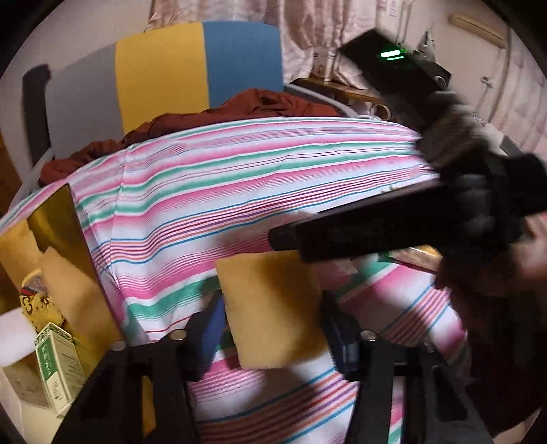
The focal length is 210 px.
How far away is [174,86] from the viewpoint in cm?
60.3

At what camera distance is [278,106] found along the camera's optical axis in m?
0.559

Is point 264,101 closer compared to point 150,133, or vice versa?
point 150,133

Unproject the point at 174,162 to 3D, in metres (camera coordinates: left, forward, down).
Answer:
(0.140, 0.268, -0.110)

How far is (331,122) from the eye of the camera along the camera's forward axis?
43.2cm

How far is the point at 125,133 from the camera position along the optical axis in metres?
0.613

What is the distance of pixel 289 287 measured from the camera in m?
0.116

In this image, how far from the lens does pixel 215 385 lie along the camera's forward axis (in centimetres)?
11.0

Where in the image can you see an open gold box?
[57, 212]

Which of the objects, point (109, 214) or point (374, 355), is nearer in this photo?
point (374, 355)

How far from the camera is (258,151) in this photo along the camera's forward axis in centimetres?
29.7

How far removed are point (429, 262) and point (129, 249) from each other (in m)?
0.305

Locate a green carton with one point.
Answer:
[56, 362]

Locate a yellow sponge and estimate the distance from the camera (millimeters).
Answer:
[269, 307], 113 millimeters

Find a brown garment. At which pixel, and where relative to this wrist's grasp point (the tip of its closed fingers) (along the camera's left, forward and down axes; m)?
(239, 106), offset (0.085, 0.345, -0.387)

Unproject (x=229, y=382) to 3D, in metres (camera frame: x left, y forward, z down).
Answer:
(0.027, 0.113, 0.093)

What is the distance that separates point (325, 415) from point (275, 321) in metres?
0.079

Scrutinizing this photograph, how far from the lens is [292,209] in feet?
0.722

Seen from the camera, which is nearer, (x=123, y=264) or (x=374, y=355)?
(x=374, y=355)

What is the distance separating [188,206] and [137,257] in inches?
3.05

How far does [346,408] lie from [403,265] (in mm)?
146
